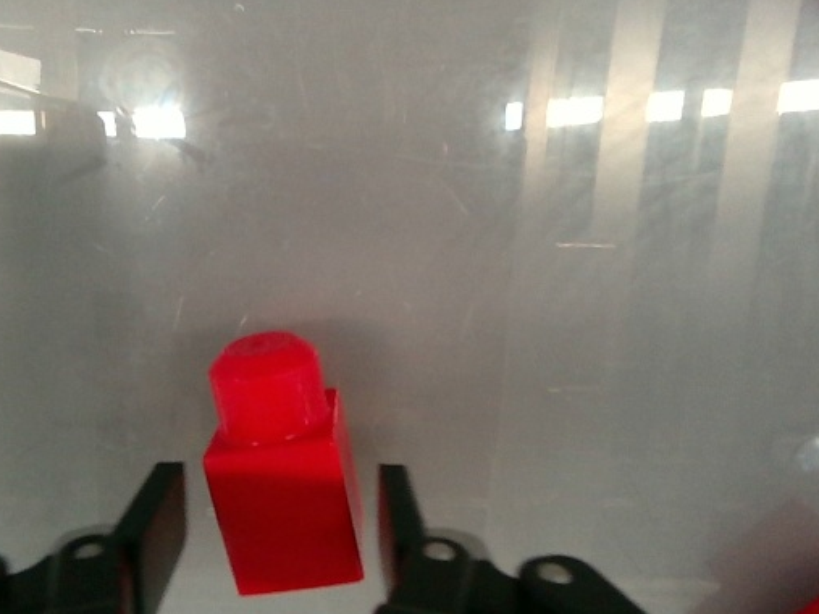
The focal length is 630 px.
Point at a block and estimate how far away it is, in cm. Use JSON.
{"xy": [275, 480], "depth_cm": 13.7}
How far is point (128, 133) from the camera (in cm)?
15.7
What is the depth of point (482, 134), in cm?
15.1
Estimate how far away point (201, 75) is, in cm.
15.3
